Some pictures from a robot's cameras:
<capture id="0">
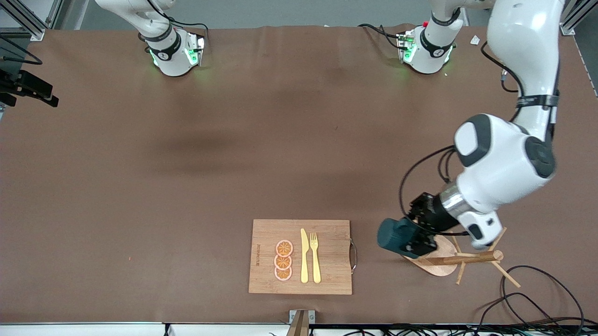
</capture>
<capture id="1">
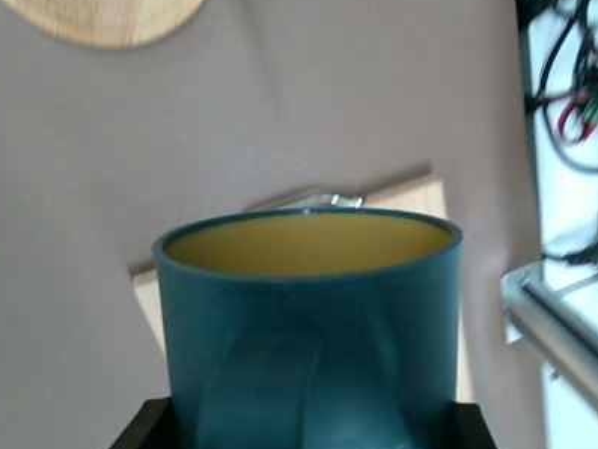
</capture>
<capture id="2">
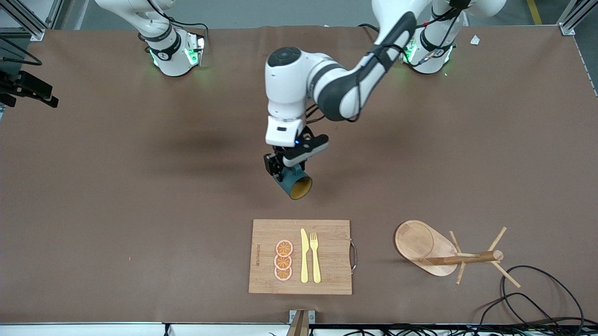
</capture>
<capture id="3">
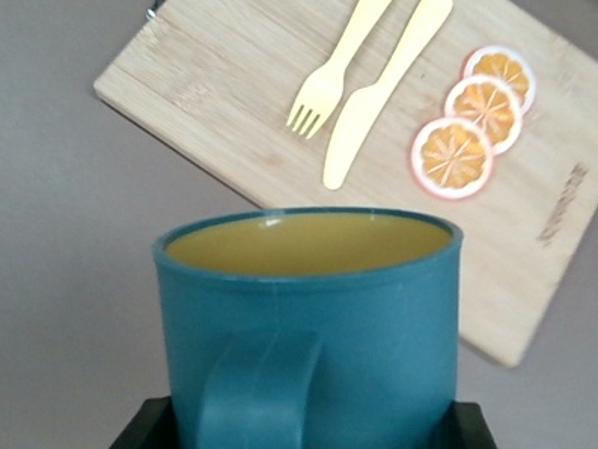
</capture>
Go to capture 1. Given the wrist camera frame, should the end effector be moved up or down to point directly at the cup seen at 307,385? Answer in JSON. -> {"answer": "up"}
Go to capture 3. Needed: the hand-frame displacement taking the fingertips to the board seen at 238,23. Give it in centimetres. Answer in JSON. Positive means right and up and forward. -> {"right_cm": -6.4, "up_cm": 17.8, "forward_cm": 24.6}
